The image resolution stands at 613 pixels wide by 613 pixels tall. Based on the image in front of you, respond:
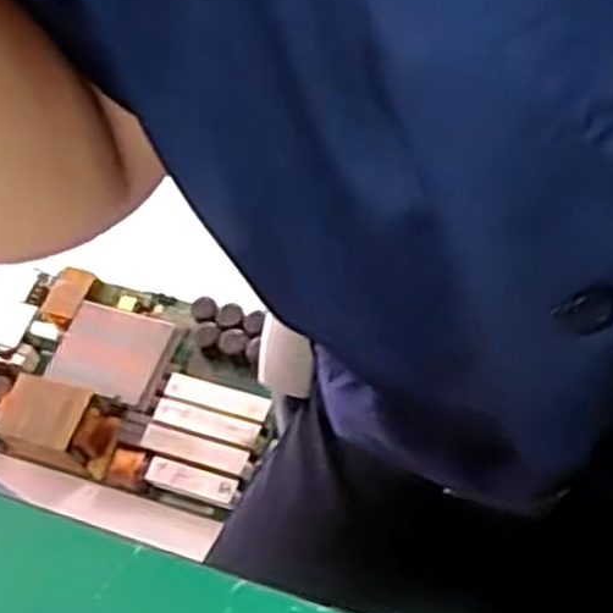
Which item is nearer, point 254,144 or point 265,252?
point 254,144

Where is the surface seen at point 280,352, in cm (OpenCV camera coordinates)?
(-1.5, 2.7, 53.1)

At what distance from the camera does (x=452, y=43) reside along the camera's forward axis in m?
0.21

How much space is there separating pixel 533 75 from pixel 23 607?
0.686ft

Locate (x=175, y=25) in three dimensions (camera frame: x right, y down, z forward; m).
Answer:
(-0.035, -0.076, 0.252)

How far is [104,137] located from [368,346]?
11.8cm

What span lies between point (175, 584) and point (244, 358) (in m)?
0.68

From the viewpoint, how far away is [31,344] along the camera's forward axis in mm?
1007

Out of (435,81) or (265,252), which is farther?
(265,252)

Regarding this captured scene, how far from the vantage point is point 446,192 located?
0.24m

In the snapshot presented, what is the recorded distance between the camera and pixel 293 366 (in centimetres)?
53.1

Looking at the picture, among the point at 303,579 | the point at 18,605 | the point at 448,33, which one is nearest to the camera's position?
the point at 448,33

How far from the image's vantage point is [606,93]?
0.20 meters

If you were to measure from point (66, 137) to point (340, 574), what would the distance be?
253 mm

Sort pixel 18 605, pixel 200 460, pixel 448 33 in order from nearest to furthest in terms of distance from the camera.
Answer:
pixel 448 33 < pixel 18 605 < pixel 200 460

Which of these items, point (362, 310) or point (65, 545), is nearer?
point (65, 545)

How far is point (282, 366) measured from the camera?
1.752ft

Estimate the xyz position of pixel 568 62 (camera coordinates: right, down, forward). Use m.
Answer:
(0.060, -0.055, 0.201)

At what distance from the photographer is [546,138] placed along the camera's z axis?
216mm

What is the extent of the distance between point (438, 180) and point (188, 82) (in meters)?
0.08

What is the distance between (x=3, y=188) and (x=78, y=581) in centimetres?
11.7

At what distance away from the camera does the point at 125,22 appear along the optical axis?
25.5 cm

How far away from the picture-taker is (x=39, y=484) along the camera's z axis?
953mm
